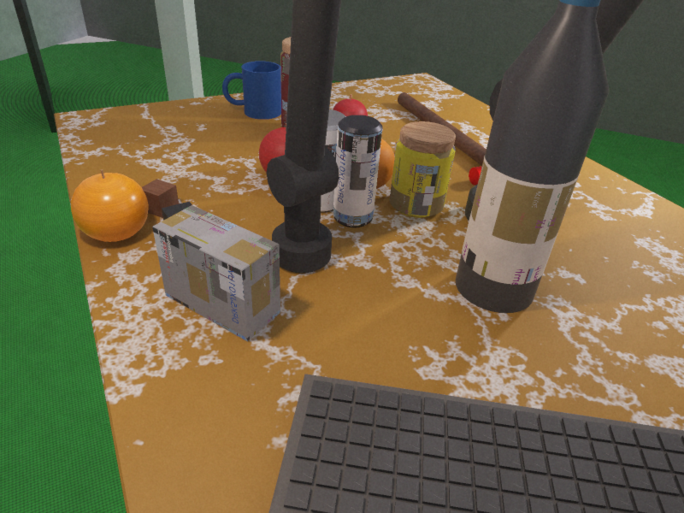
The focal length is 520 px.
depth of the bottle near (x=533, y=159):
450 mm.
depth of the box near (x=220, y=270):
466 mm.
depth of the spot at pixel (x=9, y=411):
1467 mm.
